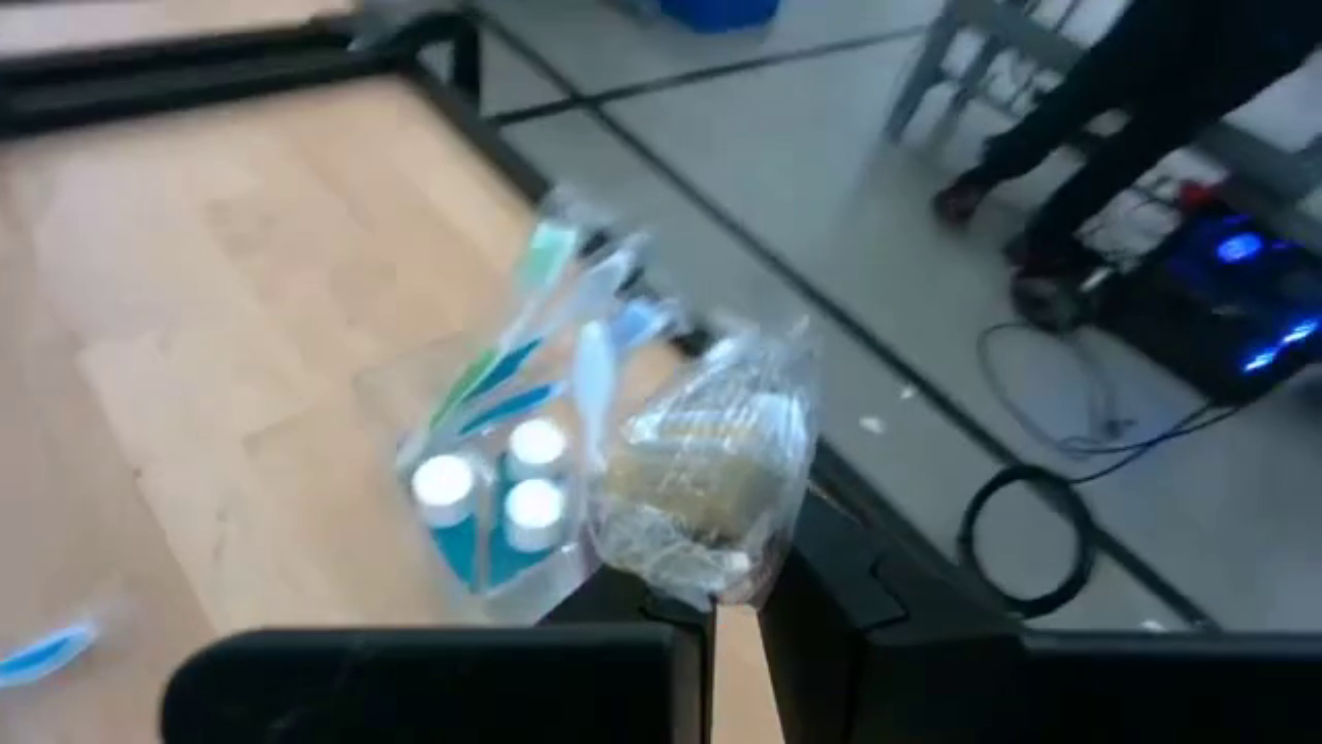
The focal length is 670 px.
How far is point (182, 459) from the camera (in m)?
0.34
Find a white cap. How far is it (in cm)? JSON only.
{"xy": [533, 503], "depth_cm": 26.5}
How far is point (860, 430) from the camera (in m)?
1.60
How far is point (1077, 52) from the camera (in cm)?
206.3
